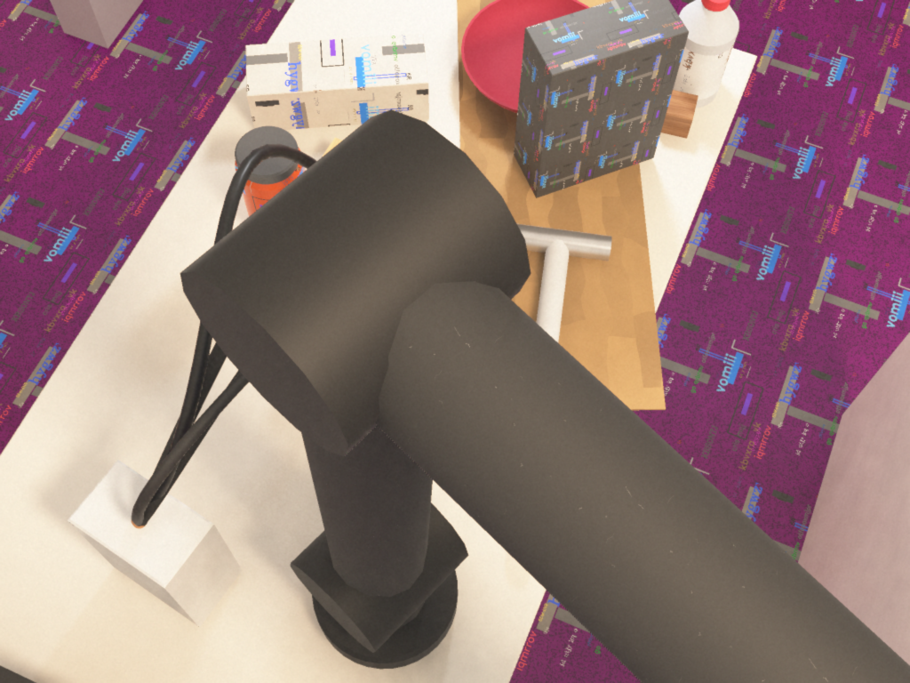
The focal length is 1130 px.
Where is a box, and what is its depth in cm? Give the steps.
Position in the image: (336, 81)
Endpoints: (246, 89), (427, 76)
Size in pixels = sqrt((427 - 246)**2 + (89 - 76)**2) = 181 px
Actual size ~ 19.8 cm
Distance from the camera = focal length * actual size / size in pixels = 1130 * 19.8 / 181 = 123.6 cm
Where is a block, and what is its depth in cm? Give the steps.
Position in the image: (680, 114)
Endpoints: (674, 135), (685, 92)
Size in pixels = sqrt((685 - 674)**2 + (135 - 92)**2) = 44 px
Actual size ~ 4.9 cm
Distance from the camera = focal length * actual size / size in pixels = 1130 * 4.9 / 44 = 125.8 cm
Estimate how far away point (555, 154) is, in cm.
118.9
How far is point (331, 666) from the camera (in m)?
1.031
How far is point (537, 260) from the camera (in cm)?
121.8
